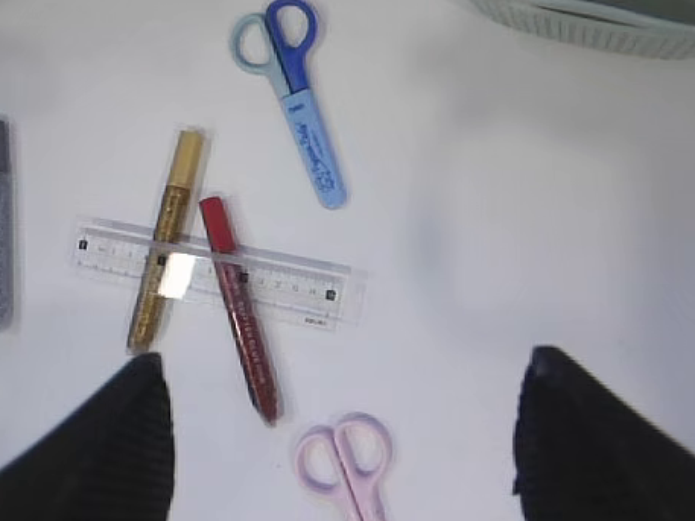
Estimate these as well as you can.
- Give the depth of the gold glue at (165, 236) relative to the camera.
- Roughly 42.2cm from the viewpoint.
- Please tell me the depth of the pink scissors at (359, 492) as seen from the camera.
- About 39.7cm.
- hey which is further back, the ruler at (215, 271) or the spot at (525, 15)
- I'd go with the ruler at (215, 271).
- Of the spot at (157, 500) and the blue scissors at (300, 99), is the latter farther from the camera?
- Yes.
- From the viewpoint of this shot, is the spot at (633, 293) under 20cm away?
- No.
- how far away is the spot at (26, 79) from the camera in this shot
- It's 46.2cm away.
